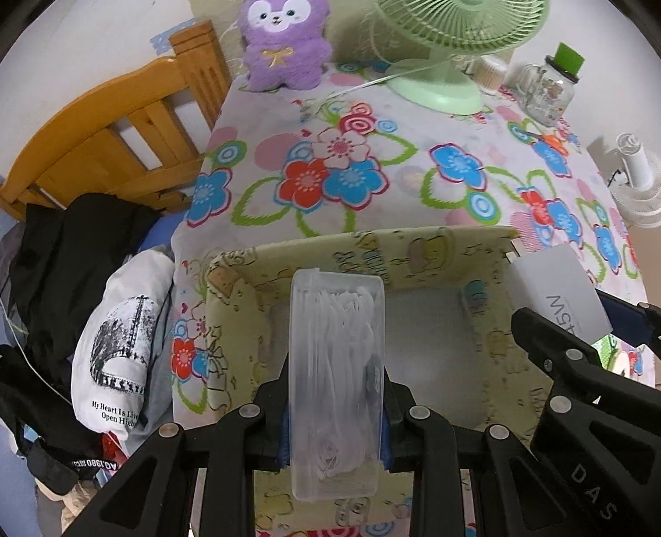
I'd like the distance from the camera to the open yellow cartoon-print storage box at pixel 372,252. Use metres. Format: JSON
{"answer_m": 0.156}
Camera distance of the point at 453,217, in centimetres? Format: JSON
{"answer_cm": 26.4}
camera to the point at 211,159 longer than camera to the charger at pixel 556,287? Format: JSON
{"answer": true}
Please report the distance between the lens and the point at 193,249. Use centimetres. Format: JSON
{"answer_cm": 26.1}
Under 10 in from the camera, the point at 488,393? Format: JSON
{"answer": true}
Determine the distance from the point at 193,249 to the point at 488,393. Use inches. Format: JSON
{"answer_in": 12.3}
